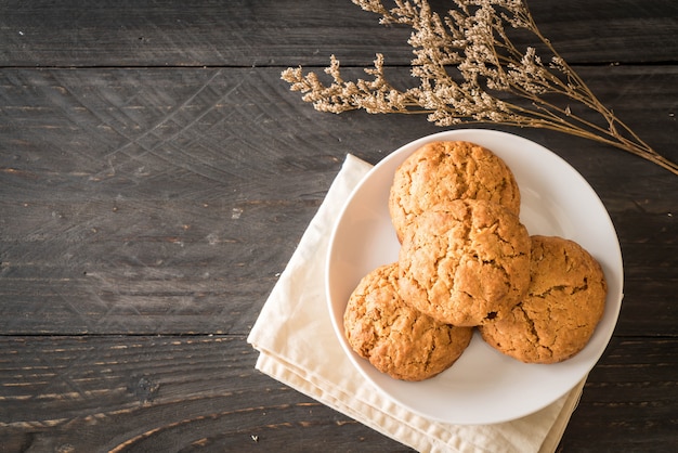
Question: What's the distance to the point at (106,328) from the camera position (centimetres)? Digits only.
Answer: 63.0

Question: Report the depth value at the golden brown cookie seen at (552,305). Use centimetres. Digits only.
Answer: 52.7

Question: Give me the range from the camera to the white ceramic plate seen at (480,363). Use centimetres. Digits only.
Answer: 56.3

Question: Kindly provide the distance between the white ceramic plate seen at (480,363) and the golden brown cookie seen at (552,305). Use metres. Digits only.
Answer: 0.065

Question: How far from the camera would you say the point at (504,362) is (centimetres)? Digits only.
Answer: 56.1

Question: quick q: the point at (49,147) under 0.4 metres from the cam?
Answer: No

